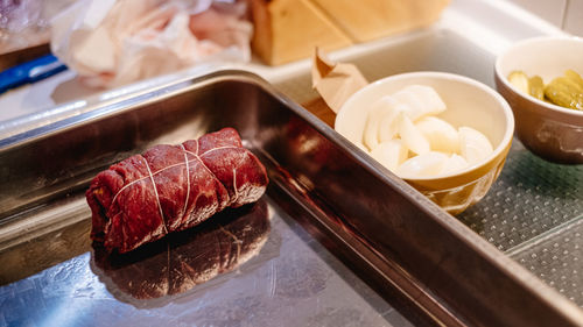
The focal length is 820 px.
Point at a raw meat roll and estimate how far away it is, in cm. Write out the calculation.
Pixel: (171, 189)
Opposite edges: (92, 219), (255, 158)
Span in the image = √((255 − 92)² + (219 − 158)²) = 174 px
Physical span ≈ 11.9 cm
Depth = focal length × physical span ÷ span in the image = 820 × 11.9 ÷ 174 = 56.1 cm
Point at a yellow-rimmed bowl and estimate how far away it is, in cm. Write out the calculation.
Pixel: (458, 113)
Opposite edges: (360, 90), (503, 160)
Span in the image = √((503 − 360)² + (160 − 90)²) = 159 px
Physical span ≈ 11.1 cm
Depth = focal length × physical span ÷ span in the image = 820 × 11.1 ÷ 159 = 57.2 cm
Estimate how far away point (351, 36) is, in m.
0.768
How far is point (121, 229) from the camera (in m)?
0.541
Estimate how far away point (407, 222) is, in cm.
52.1
